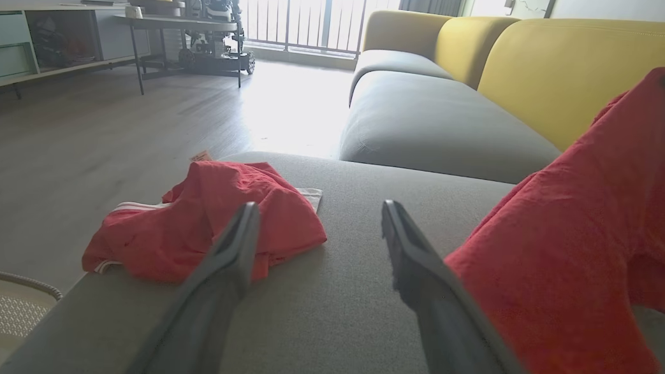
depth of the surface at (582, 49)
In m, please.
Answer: 0.83 meters
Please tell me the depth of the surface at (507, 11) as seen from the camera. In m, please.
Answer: 1.86 meters
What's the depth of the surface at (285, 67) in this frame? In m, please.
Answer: 3.03 meters
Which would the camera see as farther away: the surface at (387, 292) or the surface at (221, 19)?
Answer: The surface at (221, 19)
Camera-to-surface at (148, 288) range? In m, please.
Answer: 0.28 meters
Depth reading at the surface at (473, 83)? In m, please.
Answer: 1.58 meters
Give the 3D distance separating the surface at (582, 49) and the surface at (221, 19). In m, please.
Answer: 2.38 meters
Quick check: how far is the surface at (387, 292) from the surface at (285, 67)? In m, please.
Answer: 3.07 meters
